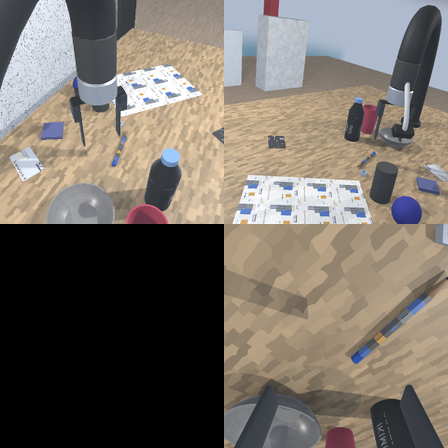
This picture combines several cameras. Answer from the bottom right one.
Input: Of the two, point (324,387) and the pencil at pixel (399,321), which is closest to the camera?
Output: pencil at pixel (399,321)
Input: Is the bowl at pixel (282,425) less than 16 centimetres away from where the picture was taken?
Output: No.
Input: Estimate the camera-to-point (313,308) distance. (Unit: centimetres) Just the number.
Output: 14.4
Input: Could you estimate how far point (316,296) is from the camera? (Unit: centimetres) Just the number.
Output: 13.8
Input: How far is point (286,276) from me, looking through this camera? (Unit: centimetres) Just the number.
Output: 12.9
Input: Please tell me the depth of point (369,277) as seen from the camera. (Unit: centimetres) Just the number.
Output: 12.9
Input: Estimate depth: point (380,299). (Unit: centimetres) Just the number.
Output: 13.9
